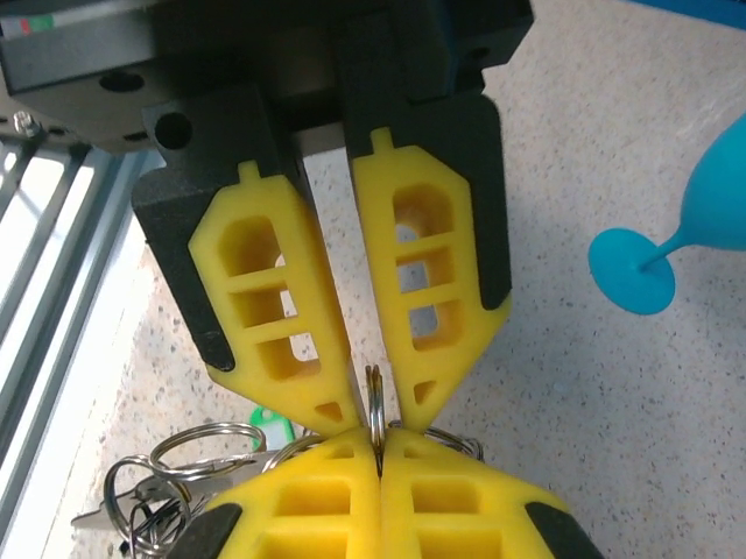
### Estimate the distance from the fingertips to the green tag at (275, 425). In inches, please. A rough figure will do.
~7 inches.

